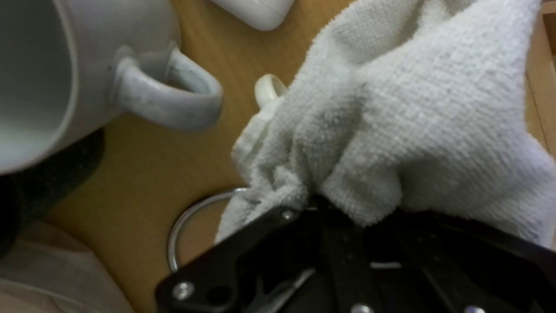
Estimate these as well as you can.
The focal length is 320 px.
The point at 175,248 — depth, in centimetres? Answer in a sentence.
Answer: Measured from the camera, the point at 175,248 is 26.4 centimetres away.
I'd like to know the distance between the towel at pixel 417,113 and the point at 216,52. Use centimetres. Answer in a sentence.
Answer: Measured point to point, the towel at pixel 417,113 and the point at 216,52 are 15.6 centimetres apart.
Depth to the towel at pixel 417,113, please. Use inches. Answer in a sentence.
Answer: The camera sees the towel at pixel 417,113 at a depth of 3.5 inches.
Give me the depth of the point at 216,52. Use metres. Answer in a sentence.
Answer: The range from the camera to the point at 216,52 is 0.209 metres.
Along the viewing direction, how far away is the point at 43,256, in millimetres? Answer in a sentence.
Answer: Relative to the camera, the point at 43,256 sits at a depth of 222 millimetres.
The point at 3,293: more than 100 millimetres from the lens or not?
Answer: Yes
